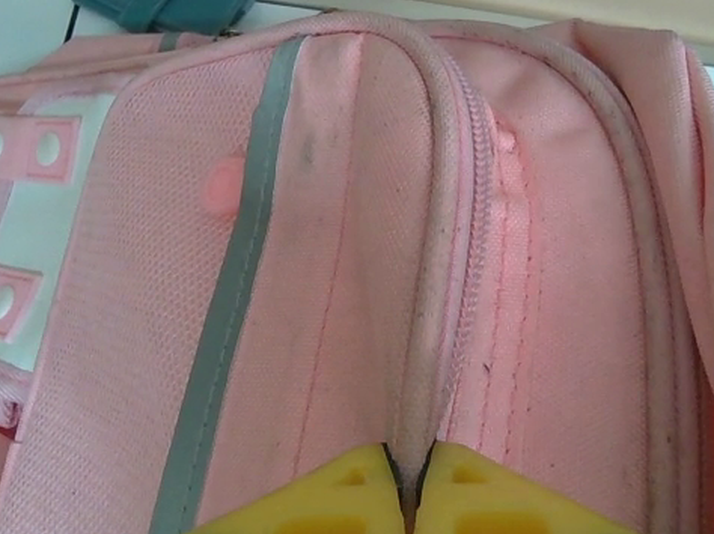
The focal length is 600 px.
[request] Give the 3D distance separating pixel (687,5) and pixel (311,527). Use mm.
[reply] ~523 mm
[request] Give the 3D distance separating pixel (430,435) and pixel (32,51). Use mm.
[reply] ~418 mm
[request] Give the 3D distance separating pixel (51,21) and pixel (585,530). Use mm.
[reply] ~461 mm
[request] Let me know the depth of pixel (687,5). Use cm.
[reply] Roughly 45.2 cm from the viewpoint.
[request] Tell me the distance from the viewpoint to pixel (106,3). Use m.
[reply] Estimated at 0.407 m.
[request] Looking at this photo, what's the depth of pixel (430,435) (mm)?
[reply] It's about 93 mm away.
